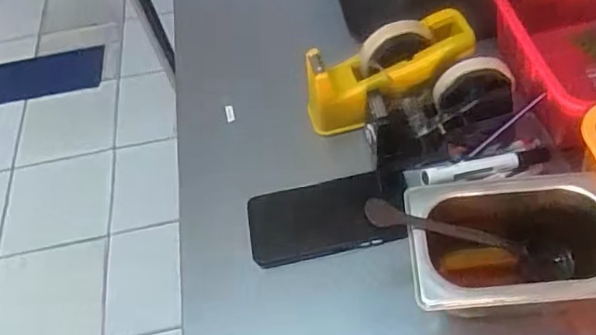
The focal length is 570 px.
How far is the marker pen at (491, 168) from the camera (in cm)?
54.7
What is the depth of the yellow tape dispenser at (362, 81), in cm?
62.9
